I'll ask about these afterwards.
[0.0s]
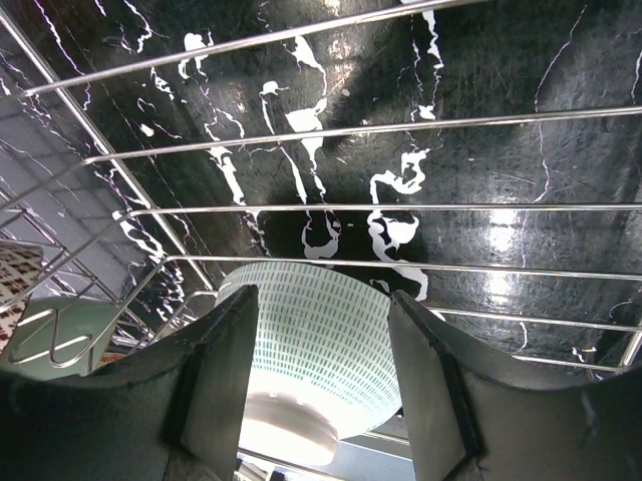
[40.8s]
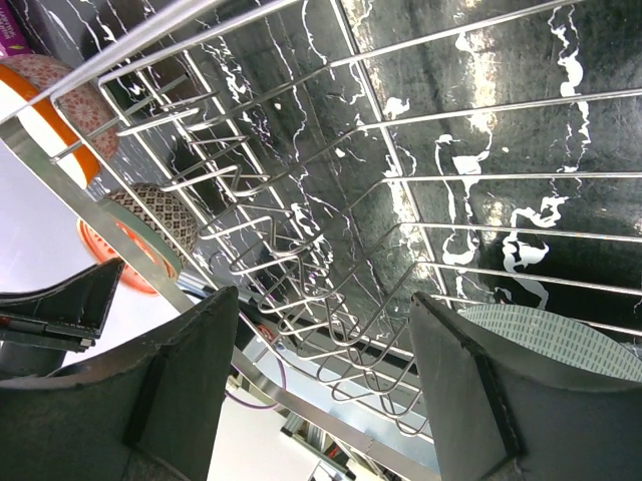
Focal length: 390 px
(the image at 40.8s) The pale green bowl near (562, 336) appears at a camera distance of 19cm.
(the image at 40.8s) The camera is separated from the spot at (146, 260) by 29cm.
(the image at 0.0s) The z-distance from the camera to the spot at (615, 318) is 18cm.
